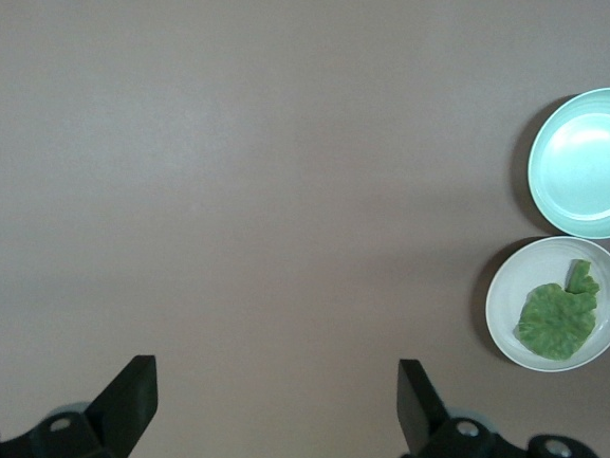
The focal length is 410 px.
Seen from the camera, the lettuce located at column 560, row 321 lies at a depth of 58 centimeters.
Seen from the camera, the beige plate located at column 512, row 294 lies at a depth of 58 centimeters.
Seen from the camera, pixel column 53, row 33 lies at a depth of 54 centimeters.
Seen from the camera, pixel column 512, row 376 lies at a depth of 61 centimeters.
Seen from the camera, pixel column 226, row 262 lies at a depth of 59 centimeters.
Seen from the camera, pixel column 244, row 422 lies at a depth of 63 centimeters.
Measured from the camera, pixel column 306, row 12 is 53 centimeters away.
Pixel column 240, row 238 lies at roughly 58 centimeters from the camera.
